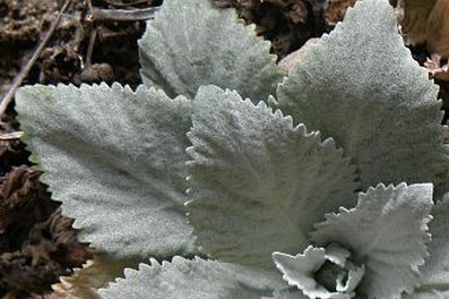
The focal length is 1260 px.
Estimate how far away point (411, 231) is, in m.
0.300
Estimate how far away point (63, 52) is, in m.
0.345
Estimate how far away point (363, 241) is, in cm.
31.2
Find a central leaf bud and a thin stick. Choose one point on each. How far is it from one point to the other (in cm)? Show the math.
Central leaf bud: pixel (321, 273), depth ≈ 31.9 cm
Thin stick: pixel (121, 15), depth ≈ 34.3 cm
Difference in the image plane ≈ 8.9 cm
Depth difference = 34.3 − 31.9 = 2.4 cm
Straight-line distance = √(difference in the image plane² + depth difference²) = √(8.9² + 2.4²) = 9.2 cm
